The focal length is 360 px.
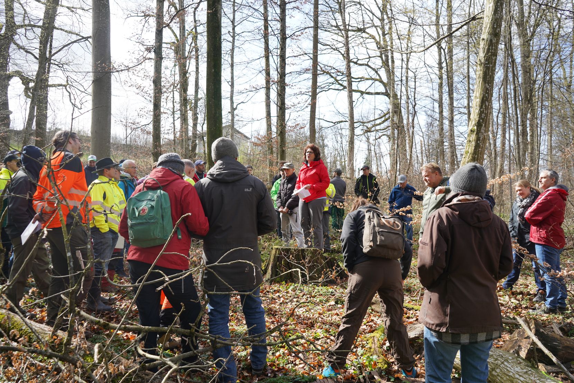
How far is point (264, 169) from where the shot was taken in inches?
617

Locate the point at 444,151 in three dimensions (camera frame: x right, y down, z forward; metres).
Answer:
(8.79, -2.24, 20.11)

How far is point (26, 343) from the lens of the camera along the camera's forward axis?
2279 mm

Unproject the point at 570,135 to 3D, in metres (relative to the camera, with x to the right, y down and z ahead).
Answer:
(15.13, -2.99, 19.22)

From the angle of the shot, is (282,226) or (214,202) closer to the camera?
(214,202)

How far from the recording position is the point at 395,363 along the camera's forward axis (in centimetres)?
383

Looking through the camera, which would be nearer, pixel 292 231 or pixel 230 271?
pixel 230 271

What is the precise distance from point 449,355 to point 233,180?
7.63ft

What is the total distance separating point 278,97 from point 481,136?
7.45 m

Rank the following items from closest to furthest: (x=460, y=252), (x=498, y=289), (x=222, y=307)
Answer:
(x=460, y=252) → (x=222, y=307) → (x=498, y=289)

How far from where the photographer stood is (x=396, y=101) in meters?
16.9

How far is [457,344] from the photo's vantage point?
8.45 ft

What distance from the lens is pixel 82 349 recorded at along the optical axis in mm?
2482

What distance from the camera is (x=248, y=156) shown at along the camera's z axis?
682 inches

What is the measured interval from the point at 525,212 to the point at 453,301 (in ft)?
14.3

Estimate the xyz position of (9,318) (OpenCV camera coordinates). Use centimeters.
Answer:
(-236, 108, 306)

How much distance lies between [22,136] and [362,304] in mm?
13607

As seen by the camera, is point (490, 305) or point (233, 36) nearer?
point (490, 305)

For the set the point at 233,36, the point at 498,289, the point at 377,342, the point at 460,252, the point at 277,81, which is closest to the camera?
the point at 460,252

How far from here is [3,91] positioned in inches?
498

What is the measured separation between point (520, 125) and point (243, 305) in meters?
11.0

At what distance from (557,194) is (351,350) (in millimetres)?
4196

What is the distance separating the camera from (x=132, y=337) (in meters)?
4.29
